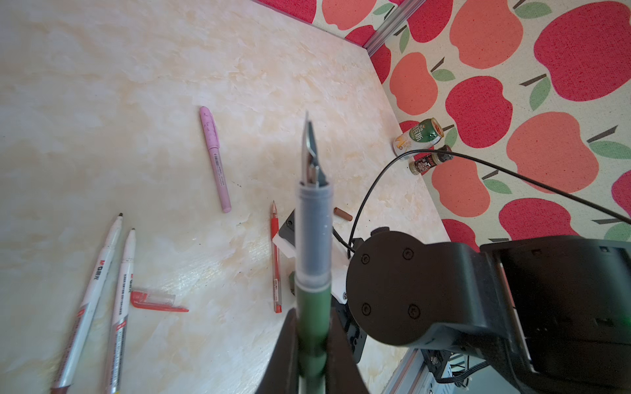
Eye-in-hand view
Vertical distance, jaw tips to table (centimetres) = 19
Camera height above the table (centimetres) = 28
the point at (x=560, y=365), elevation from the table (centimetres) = 24
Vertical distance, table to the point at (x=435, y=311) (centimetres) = 22
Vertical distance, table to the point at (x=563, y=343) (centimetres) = 25
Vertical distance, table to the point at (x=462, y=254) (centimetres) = 23
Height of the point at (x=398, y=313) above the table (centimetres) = 20
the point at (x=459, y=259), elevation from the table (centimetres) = 23
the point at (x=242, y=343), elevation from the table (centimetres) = 0
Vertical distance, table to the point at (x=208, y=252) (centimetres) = 0
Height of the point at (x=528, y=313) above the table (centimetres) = 23
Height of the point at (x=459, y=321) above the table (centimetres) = 23
